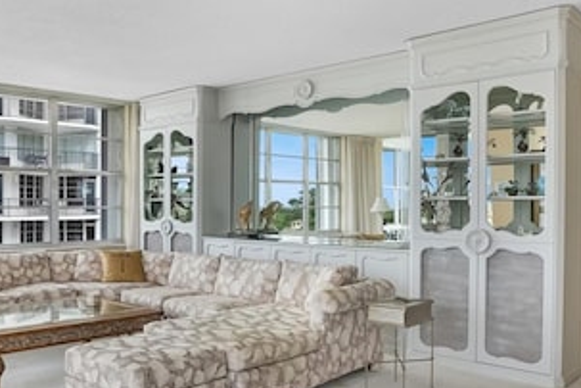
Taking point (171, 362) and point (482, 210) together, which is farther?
point (482, 210)

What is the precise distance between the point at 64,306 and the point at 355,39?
3.11m

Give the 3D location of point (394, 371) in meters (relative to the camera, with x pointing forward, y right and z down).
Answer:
(4.61, 0.74, 1.32)

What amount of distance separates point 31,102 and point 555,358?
18.7 ft

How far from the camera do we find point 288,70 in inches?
237

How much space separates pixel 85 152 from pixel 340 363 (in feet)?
14.9

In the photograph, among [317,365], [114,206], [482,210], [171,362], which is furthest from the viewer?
[114,206]

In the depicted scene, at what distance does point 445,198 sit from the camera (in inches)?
199

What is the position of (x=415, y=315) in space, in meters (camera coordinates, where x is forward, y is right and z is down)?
(4.12, 0.78, 0.81)

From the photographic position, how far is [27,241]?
6.54 metres

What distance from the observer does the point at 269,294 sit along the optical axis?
5.03 meters

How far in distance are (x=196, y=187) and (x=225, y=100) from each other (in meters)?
1.02

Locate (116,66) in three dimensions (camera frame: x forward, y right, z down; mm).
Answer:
(5494, -1634, -1188)

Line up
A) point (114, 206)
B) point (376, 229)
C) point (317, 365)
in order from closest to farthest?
point (317, 365)
point (376, 229)
point (114, 206)

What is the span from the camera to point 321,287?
167 inches

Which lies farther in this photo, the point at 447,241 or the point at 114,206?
the point at 114,206

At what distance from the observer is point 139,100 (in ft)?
24.0

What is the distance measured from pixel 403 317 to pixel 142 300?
2323mm

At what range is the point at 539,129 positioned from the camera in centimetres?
468

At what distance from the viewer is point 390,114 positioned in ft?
19.5

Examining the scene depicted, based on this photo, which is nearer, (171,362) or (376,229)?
(171,362)

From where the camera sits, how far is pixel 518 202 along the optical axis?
4788 millimetres

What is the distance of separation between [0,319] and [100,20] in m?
2.20
